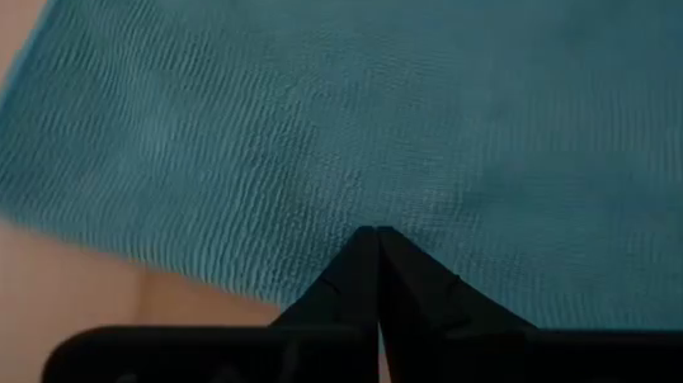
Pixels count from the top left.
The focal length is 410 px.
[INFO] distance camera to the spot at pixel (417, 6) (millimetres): 124
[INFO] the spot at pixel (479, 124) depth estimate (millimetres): 118
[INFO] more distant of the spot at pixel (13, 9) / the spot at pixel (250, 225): spot at pixel (13, 9)
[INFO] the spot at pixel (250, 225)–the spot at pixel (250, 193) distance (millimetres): 9
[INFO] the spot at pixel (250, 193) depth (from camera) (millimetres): 115
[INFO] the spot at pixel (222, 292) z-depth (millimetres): 115
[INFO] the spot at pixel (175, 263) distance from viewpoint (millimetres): 114
